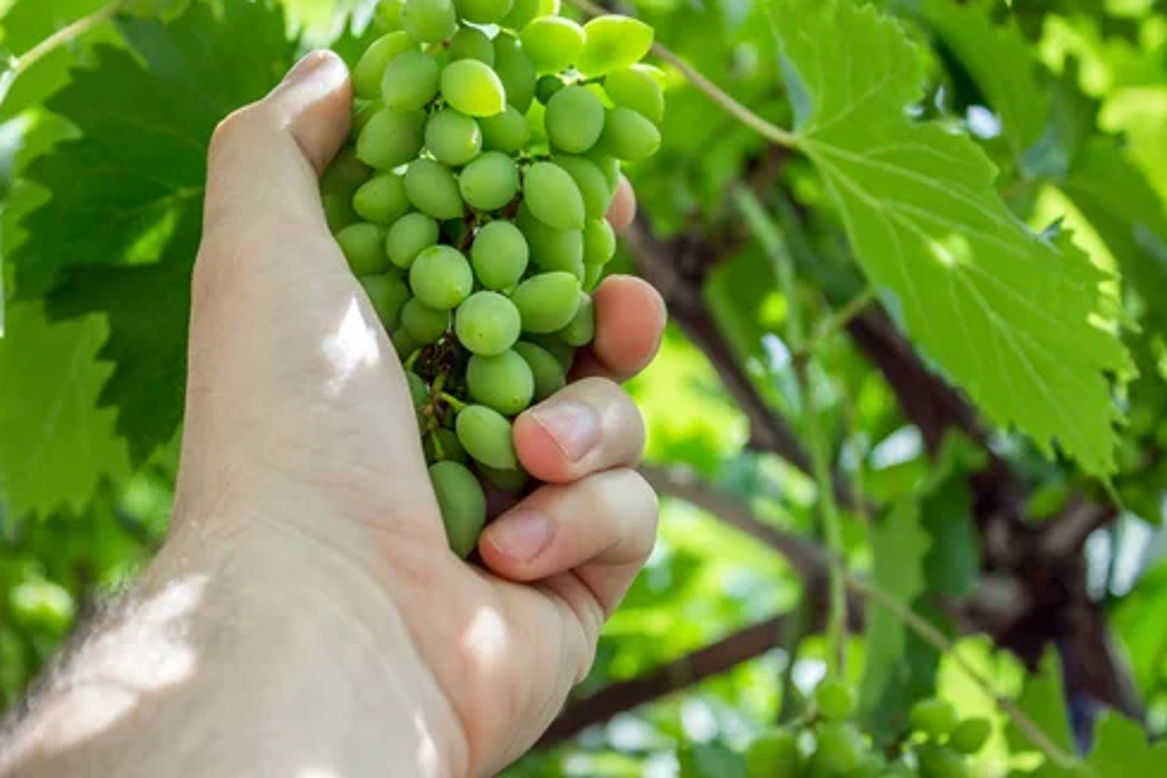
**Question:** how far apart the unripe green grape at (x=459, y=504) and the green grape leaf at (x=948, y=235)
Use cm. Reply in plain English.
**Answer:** Going straight from the unripe green grape at (x=459, y=504) to the green grape leaf at (x=948, y=235) covers 17.0 centimeters.

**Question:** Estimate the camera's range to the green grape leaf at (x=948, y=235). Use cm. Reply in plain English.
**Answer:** The camera depth at the green grape leaf at (x=948, y=235) is 58.4 centimeters.

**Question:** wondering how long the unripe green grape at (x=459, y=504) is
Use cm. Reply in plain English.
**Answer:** Tip to tip, the unripe green grape at (x=459, y=504) measures about 1.6 centimeters.

